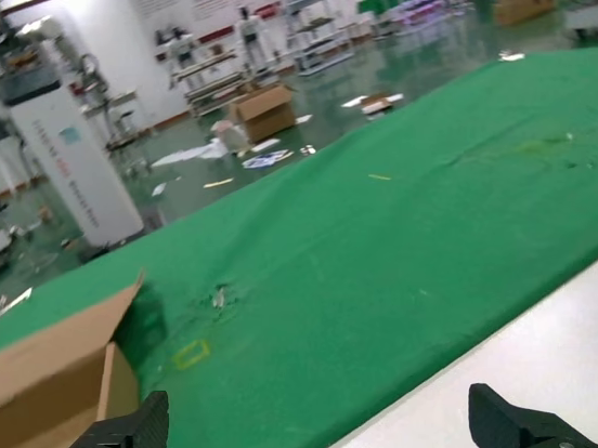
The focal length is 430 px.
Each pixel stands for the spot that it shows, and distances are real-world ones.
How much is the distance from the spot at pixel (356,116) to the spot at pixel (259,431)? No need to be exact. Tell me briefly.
Roughly 3.4 meters.

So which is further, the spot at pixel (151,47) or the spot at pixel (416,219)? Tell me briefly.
The spot at pixel (151,47), it's more distant.

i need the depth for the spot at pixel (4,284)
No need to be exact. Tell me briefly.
Roughly 2.8 meters.

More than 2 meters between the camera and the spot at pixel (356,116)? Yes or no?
yes

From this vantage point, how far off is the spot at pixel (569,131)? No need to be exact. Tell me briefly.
The spot at pixel (569,131) sits about 0.6 meters away.

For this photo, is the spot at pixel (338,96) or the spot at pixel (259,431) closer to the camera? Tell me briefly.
Looks like the spot at pixel (259,431).

